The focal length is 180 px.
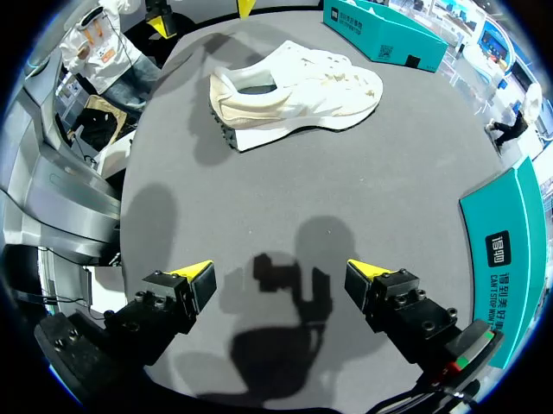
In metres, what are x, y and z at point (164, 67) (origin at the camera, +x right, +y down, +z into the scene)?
(-0.404, -0.456, 0.417)

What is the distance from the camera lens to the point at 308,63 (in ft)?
0.589

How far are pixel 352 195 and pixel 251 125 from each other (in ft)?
0.544

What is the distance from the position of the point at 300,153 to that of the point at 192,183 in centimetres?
16.8

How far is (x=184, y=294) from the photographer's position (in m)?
0.067

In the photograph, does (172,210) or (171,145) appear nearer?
(172,210)

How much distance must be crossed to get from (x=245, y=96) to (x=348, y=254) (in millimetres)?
230

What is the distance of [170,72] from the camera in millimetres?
394

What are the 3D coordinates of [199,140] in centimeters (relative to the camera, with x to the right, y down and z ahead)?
(-13.9, -10.0, 28.1)

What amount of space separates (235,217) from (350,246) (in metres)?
0.152

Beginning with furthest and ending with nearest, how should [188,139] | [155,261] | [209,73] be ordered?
1. [209,73]
2. [188,139]
3. [155,261]

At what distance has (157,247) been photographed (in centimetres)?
22.7

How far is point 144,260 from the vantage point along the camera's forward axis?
22.0 centimetres

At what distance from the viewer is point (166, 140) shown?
0.291 metres

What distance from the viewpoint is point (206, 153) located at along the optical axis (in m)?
0.271

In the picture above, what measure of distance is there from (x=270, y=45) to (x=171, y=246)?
1.787 feet

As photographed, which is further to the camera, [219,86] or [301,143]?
[301,143]

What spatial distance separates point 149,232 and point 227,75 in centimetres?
25.9

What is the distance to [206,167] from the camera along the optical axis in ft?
0.860

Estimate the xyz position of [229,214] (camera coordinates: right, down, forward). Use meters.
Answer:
(-0.068, 0.021, 0.236)

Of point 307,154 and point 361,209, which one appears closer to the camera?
point 361,209

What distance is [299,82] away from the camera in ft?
0.617

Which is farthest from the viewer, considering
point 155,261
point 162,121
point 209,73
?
point 209,73
